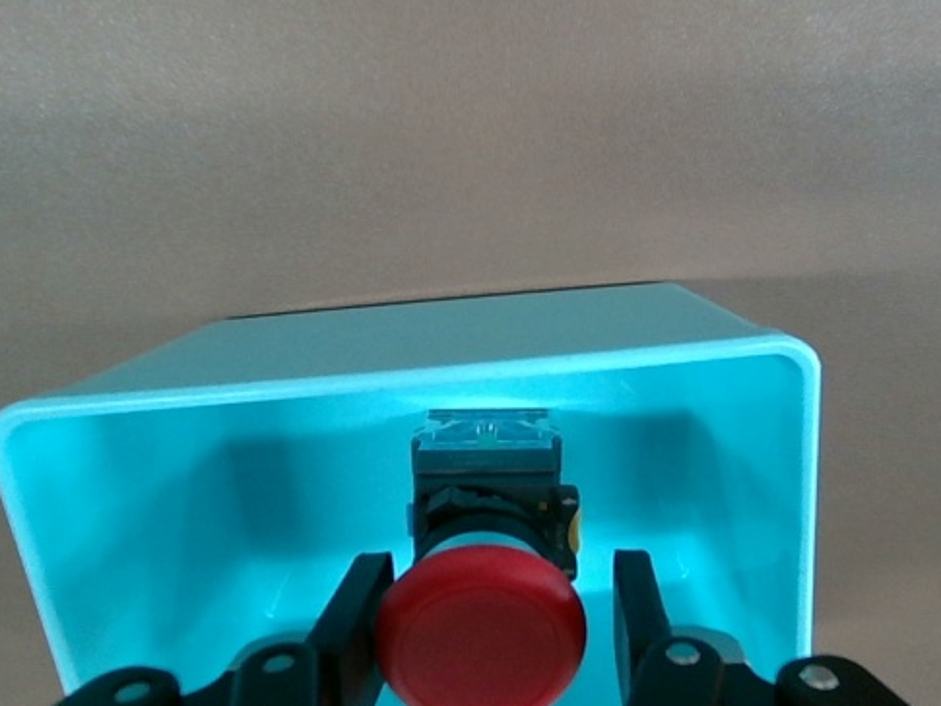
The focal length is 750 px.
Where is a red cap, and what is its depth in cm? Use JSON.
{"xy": [482, 631], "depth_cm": 13.1}
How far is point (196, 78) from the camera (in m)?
0.179
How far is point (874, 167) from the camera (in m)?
0.194
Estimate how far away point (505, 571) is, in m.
0.131
